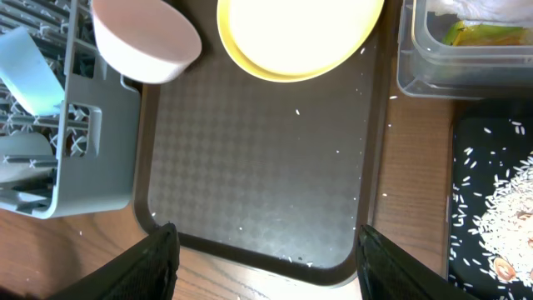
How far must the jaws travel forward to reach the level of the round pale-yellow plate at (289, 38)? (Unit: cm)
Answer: 26.0 centimetres
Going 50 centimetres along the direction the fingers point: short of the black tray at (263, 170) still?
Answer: no
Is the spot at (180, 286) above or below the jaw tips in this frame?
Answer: below
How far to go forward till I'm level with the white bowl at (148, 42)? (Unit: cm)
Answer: 24.9 centimetres
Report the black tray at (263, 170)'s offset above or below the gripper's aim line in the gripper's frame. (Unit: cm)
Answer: down: 8.3 centimetres
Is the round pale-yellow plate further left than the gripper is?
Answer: no
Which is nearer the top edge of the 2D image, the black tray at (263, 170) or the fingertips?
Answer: the black tray at (263, 170)
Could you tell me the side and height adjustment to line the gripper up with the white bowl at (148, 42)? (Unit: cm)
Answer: left: 13.0 centimetres; up: 5.4 centimetres
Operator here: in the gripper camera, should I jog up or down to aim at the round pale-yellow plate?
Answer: up
